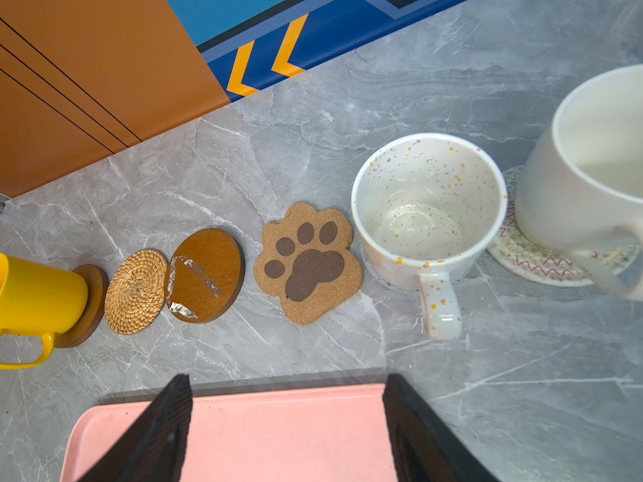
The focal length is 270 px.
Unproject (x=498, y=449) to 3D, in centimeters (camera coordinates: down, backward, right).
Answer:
(13.8, -21.2, 12.3)

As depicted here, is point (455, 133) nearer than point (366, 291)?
No

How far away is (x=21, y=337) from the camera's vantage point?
37.3 cm

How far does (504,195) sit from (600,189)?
38 millimetres

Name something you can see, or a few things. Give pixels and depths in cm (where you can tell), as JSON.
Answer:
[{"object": "cream cup", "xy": [620, 167]}, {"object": "speckled cup", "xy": [428, 204], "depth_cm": 26.7}, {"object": "grey coaster", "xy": [374, 273]}, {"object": "cream coaster", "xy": [533, 258], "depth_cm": 24.2}]

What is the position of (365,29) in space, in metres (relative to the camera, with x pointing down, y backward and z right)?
(-0.291, -0.401, 0.062)

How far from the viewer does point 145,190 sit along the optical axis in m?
0.41

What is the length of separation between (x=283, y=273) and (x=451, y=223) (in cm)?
16.7

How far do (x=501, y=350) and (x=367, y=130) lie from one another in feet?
0.81

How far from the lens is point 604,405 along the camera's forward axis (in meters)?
0.21

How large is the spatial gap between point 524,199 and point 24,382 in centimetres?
61.7

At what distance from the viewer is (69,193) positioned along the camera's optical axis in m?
0.47

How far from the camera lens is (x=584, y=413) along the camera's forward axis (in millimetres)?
209

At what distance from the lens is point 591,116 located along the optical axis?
0.19m

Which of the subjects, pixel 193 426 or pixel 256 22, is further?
pixel 256 22

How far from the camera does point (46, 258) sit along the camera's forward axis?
418 mm

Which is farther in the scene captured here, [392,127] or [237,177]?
[237,177]

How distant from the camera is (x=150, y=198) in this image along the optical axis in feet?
1.31
